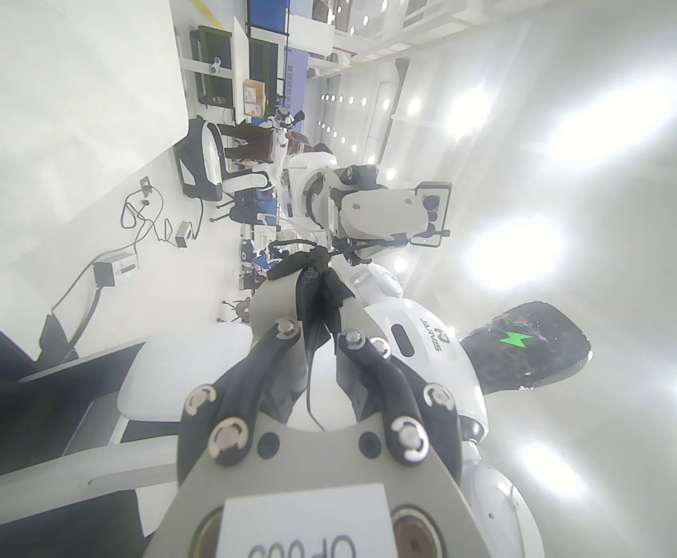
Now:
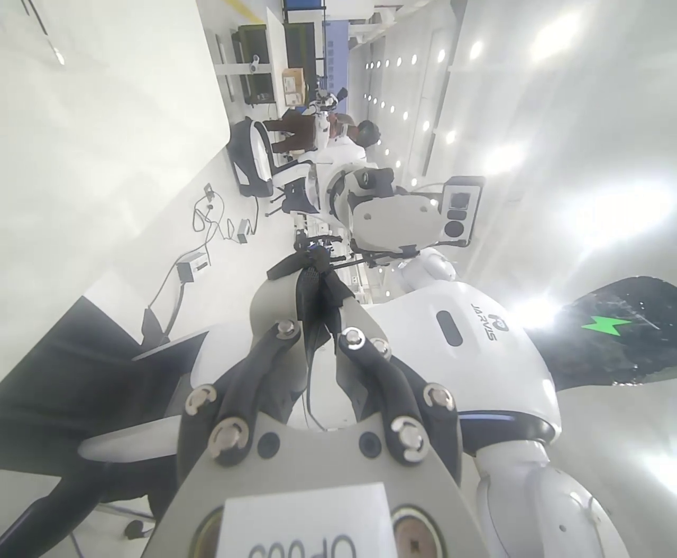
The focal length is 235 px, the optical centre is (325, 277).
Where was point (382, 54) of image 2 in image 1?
[337, 90]
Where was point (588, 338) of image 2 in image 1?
[504, 350]
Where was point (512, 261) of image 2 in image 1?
[436, 286]
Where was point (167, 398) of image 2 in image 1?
[71, 429]
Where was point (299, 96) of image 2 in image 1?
[259, 108]
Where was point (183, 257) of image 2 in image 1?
[104, 256]
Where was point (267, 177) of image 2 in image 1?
[217, 181]
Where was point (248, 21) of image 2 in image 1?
[210, 24]
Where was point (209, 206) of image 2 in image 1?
[144, 202]
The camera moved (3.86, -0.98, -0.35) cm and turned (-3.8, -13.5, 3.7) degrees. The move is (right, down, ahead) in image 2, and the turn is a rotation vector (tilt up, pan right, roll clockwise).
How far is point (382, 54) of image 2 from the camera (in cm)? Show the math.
Match in image 1: (337, 90)
Lens distortion: small
Corrected for the turn = (337, 90) rotated by (3.8, 13.5, -3.7) degrees = (383, 53)
Disparity in x = 383 - 382 = 1 px, too small to triangulate
Depth ≈ 558.8 cm
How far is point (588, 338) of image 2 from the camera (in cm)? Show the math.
Match in image 1: (504, 350)
Lens distortion: small
Corrected for the turn = (504, 350) rotated by (3.8, 13.5, -3.7) degrees = (613, 333)
Disparity in x = 613 - 588 = 25 px
Pixels from centre = 613 - 325 = 288 px
Depth = (focal length × move right - pixels from centre × move ahead) / disparity = (235 × 3.86 - 288 × (-0.35)) / 25 = (907.1 - (-100.8)) / 25 = 1007.9 / 25 = 40.3 cm
